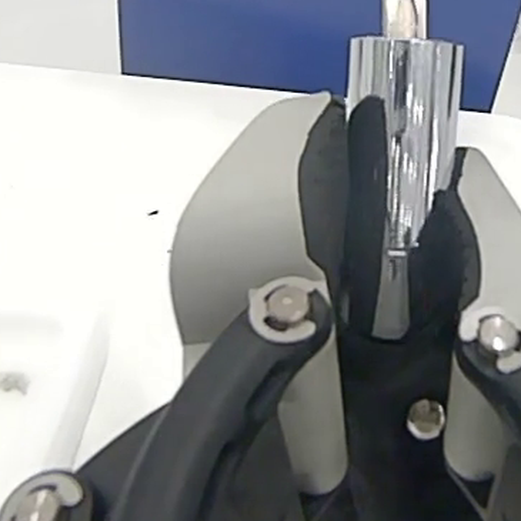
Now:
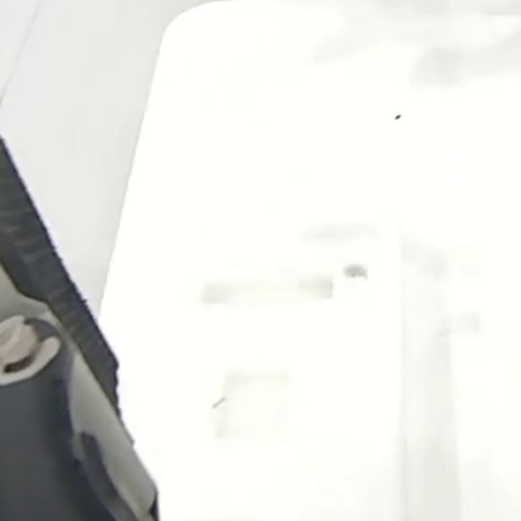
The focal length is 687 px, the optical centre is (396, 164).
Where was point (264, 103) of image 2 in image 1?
out of view
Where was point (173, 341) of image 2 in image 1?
out of view
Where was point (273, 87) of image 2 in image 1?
[7, 158]
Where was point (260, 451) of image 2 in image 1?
out of view
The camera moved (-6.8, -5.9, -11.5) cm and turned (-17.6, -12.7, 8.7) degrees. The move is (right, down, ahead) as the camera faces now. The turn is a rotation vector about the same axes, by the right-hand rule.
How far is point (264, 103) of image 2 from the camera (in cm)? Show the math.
Same point in image 1: out of view, so can't triangulate
Depth: about 65.0 cm
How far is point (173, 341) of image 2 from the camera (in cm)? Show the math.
Same point in image 1: out of view, so can't triangulate
Depth: about 47.4 cm
